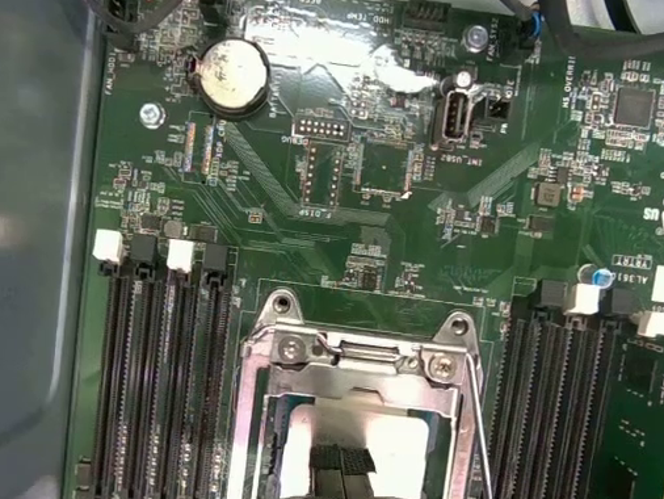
What is the distance between the camera and the round coin battery located at (231, 74), in centimeters? Round it. 15
Can you tell how far the cpu located at (402, 440) is from the camera, in centimeters? Round it. 16
Measure the straight-line distance from the cpu located at (402, 440) to the round coin battery located at (231, 74). Give it in centimeters. Round it. 12
